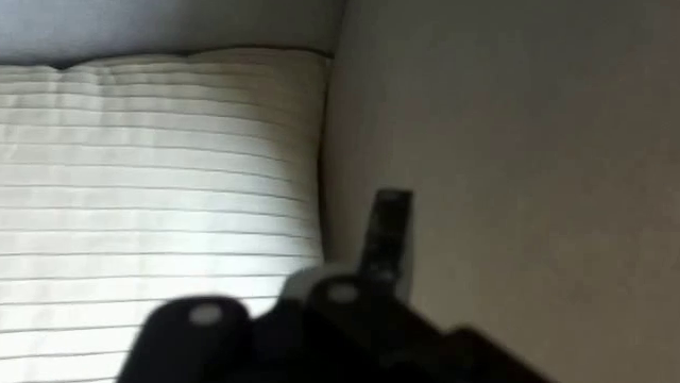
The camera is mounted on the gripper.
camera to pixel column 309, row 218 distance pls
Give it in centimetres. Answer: 48.5
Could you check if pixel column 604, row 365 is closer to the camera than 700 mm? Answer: Yes.
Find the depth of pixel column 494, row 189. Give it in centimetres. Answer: 36.6
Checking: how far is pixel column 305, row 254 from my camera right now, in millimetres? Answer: 478
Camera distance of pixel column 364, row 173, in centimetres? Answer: 45.0
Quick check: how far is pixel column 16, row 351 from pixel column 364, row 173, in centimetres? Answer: 19.4
